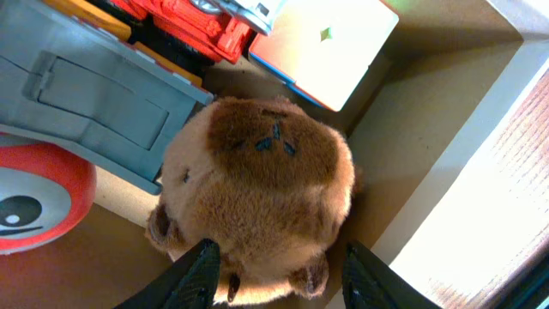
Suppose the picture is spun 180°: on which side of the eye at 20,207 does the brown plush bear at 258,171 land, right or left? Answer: left
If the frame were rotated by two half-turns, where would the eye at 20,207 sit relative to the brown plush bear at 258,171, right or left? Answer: left
